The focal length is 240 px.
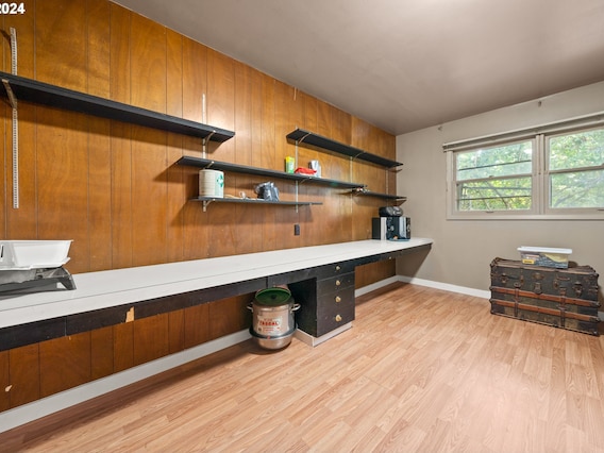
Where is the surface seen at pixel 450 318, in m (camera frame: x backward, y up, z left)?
(-2.56, -1.00, -1.62)

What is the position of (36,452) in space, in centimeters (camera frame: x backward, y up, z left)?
(-124, -107, 125)

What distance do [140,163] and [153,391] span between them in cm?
151

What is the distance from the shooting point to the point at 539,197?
2.76m

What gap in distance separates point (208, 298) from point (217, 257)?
70 cm

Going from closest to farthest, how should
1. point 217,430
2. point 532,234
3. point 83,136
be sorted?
point 217,430 < point 83,136 < point 532,234

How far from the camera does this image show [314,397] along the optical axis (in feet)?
4.94

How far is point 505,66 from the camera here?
218cm

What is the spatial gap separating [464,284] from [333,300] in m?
2.36

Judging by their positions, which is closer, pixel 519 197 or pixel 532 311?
pixel 532 311

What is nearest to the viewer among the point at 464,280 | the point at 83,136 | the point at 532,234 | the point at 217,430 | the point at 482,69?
the point at 217,430

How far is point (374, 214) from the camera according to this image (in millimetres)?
3767

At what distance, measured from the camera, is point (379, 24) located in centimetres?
177

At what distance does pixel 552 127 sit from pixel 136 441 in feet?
14.7

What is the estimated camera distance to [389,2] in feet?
5.18

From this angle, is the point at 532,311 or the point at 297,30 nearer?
the point at 297,30

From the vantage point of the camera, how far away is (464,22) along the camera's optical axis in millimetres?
1708

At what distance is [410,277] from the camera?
155 inches

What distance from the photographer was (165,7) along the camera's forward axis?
5.58 feet

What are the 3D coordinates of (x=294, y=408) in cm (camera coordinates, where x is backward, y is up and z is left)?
(-142, -106, 4)

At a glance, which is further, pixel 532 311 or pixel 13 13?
pixel 532 311

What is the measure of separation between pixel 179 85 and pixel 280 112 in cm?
95

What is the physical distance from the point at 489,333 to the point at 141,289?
9.24ft
